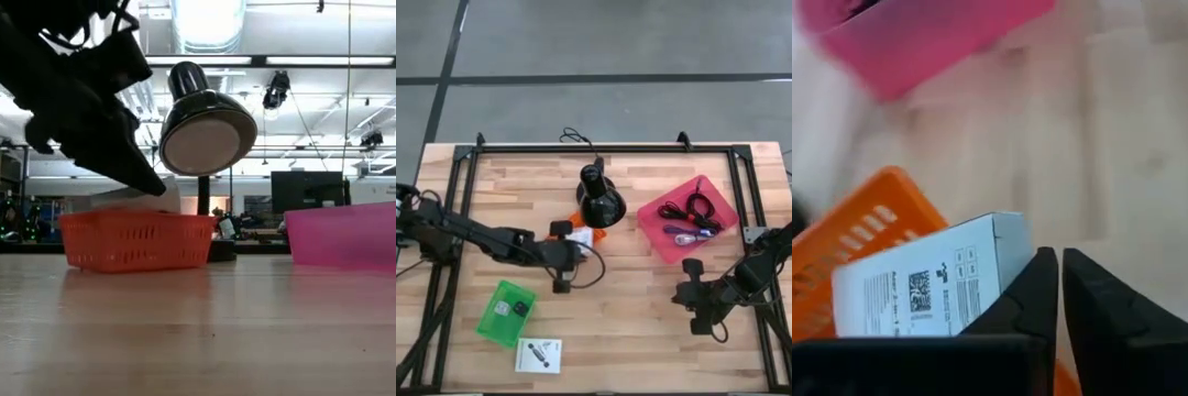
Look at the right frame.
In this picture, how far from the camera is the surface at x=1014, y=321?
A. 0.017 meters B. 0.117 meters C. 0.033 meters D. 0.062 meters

D.

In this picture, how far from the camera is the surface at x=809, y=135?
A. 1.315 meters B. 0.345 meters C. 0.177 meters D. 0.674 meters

B.

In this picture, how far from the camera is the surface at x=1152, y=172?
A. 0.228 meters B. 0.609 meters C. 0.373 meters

A.

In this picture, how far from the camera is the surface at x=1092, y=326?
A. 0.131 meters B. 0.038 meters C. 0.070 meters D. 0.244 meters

C.

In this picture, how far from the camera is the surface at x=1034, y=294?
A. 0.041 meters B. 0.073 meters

B.

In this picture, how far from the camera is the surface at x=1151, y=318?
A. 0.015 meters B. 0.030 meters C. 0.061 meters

C.

